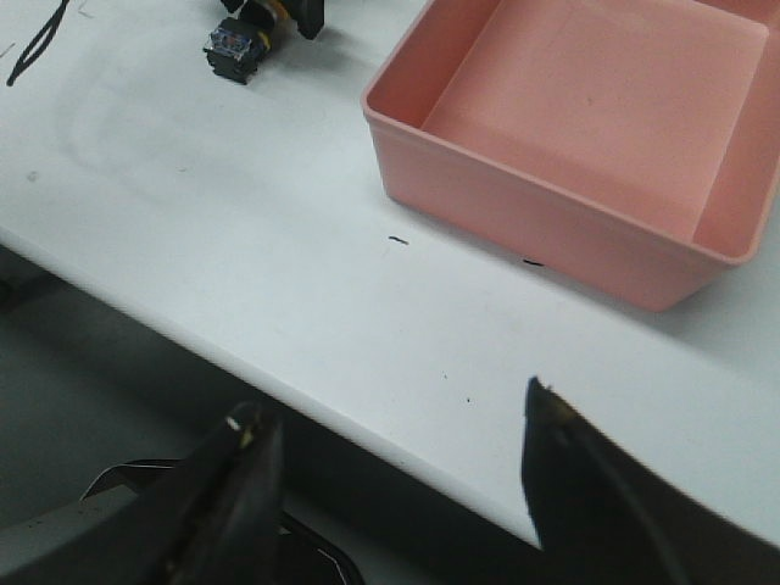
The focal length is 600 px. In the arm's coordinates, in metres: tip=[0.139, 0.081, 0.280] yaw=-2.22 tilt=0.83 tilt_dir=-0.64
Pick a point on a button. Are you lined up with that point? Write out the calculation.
Button: pixel (245, 42)
Spot straight below the gripper: (410, 569)
Gap right in the picture ≈ -0.120 m
Gap up in the picture ≈ 0.367 m
Picture right, in the arm's axes = (cos(yaw), sin(yaw)) = (cos(-2.22), sin(-2.22)) = (-0.605, -0.797)
Picture up, in the arm's axes = (-sin(yaw), cos(yaw)) = (0.797, -0.605)
Move = gap right × picture right + gap up × picture up = -0.120 × (-0.605, -0.797) + 0.367 × (0.797, -0.605) = (0.365, -0.126) m
Target = tip + move = (0.139, 0.081) + (0.365, -0.126) = (0.504, -0.045) m
Distance to move = √(0.365² + (-0.126)²) = 0.386 m
Lined up (within 0.02 m)? 0.386 ≥ 0.02, so no
